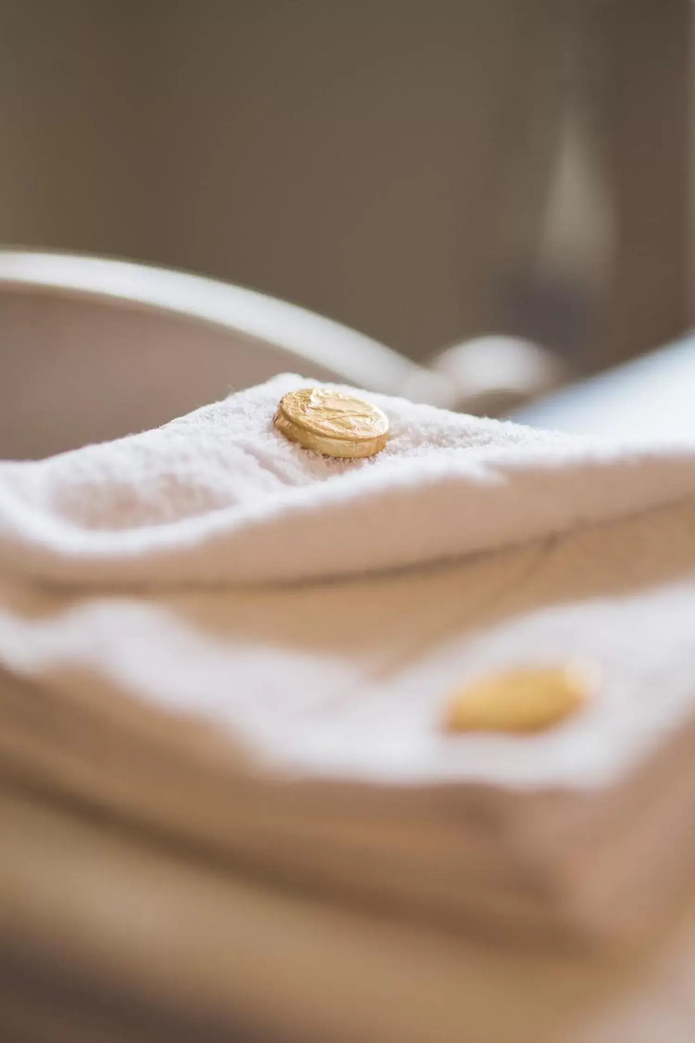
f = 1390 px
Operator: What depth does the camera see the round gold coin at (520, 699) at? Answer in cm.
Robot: 21.6 cm.
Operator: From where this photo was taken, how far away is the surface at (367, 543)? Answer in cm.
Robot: 26.3 cm.
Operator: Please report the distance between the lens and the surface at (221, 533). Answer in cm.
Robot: 25.3 cm.
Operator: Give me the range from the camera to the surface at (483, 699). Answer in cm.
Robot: 21.7 cm.
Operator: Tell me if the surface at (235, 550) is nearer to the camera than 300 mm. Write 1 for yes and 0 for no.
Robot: 1
